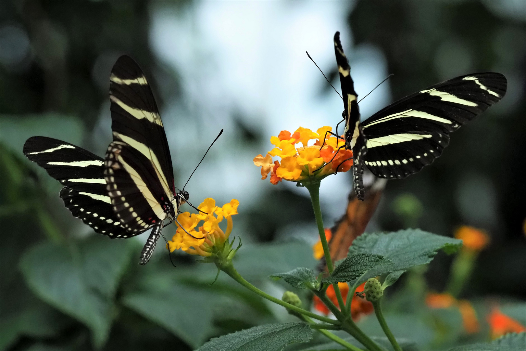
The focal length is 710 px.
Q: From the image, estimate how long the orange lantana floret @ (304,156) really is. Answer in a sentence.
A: Measured end to end, the orange lantana floret @ (304,156) is approximately 28 mm.
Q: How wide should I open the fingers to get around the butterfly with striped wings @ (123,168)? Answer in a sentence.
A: The butterfly with striped wings @ (123,168) is roughly 68 mm across.
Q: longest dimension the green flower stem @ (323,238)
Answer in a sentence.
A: The estimated length of the green flower stem @ (323,238) is 38 mm.
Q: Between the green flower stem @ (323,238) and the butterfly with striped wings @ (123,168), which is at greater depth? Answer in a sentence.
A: Of the green flower stem @ (323,238) and the butterfly with striped wings @ (123,168), the one sitting further away is the butterfly with striped wings.
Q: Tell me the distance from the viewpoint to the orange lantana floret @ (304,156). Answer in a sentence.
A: The orange lantana floret @ (304,156) lies at roughly 200 mm from the camera.
